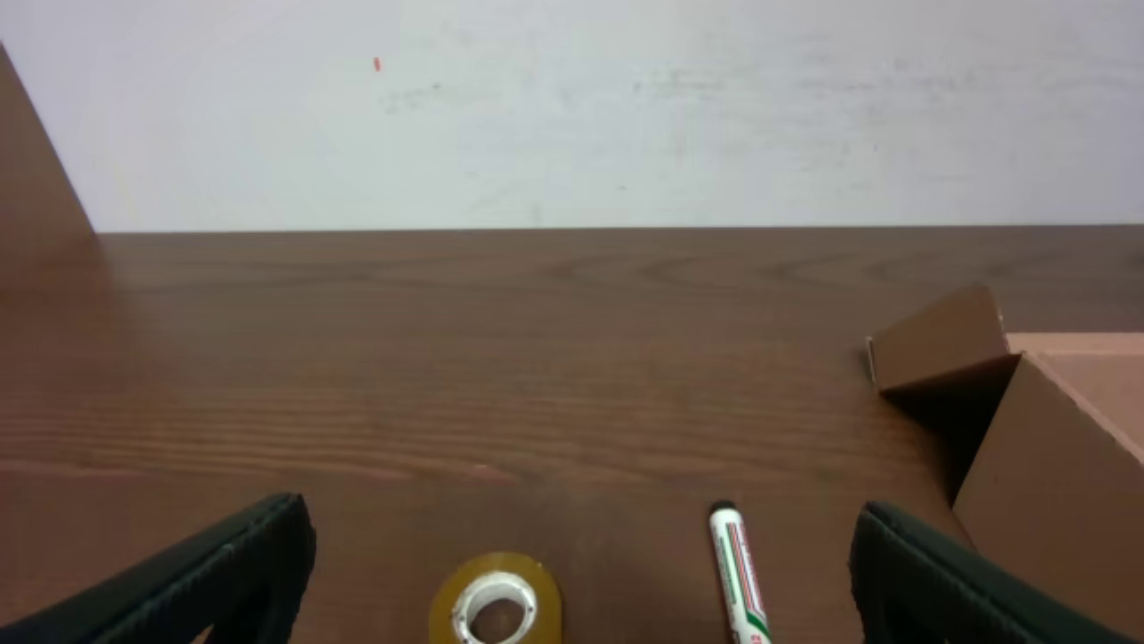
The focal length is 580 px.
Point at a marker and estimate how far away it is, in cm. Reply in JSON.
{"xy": [728, 535], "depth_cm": 26.9}
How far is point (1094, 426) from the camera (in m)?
0.206
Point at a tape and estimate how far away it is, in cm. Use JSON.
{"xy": [503, 575], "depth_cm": 25.2}
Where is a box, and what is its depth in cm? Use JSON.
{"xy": [1050, 494], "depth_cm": 22.8}
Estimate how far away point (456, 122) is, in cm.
54.3
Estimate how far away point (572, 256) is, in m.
0.558
